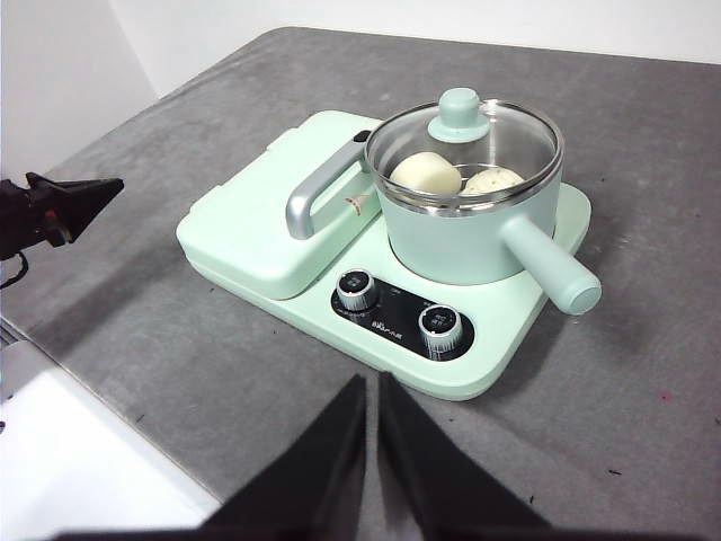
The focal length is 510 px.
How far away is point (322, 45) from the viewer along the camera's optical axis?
3.293ft

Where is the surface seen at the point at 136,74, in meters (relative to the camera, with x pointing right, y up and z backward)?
(-0.721, 0.602, -1.585)

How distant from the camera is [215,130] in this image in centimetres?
84.3

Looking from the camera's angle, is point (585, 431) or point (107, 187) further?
point (107, 187)

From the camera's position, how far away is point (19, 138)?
1.366m

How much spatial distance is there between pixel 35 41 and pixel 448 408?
4.877ft

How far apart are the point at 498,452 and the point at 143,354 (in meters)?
0.364

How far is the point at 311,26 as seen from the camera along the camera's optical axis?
108.4 cm

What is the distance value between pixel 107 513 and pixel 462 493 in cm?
44.2

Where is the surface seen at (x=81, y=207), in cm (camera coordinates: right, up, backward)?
(-29.6, 6.3, -52.5)

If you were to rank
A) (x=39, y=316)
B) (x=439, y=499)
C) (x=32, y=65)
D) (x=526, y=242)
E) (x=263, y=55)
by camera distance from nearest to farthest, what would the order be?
1. (x=439, y=499)
2. (x=526, y=242)
3. (x=39, y=316)
4. (x=263, y=55)
5. (x=32, y=65)

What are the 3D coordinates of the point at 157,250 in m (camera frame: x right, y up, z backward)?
(-0.269, 0.023, -0.645)

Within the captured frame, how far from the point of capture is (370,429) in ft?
1.357

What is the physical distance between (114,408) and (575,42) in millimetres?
798

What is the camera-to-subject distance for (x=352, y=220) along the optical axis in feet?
1.609

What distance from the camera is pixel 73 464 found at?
452 mm

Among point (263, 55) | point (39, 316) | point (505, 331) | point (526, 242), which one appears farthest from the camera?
point (263, 55)

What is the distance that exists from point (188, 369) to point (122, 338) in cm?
10.3

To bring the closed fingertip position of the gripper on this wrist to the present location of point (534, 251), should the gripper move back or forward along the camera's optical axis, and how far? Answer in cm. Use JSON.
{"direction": "forward", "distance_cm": 24.1}

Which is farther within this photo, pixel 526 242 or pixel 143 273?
pixel 143 273

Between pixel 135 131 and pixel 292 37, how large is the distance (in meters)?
0.386

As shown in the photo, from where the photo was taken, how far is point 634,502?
1.138ft

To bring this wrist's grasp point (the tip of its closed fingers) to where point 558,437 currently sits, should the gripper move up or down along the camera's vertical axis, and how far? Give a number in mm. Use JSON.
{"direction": "down", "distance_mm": 98}

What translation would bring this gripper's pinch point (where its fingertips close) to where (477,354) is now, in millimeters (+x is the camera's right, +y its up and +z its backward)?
(81, -36, -264)

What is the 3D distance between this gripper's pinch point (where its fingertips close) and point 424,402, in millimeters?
319

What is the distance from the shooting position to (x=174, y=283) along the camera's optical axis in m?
0.595

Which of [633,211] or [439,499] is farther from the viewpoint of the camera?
[633,211]
